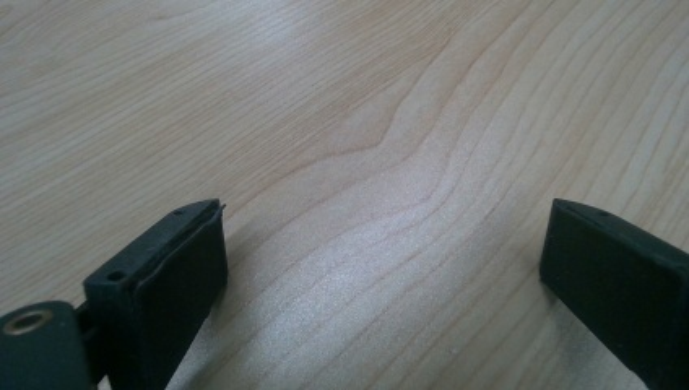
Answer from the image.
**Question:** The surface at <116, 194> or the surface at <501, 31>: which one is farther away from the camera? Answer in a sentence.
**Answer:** I think the surface at <501, 31>.

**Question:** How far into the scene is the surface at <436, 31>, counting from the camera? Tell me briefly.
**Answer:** Estimated at 143 millimeters.

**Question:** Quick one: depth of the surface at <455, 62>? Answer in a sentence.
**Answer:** The camera is 135 millimeters from the surface at <455, 62>.

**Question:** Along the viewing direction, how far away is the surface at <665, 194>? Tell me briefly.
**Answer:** Approximately 109 millimeters.

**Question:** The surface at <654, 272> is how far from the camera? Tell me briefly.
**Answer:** Depth: 60 millimeters.

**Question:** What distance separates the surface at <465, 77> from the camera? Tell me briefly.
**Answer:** Approximately 132 millimeters.

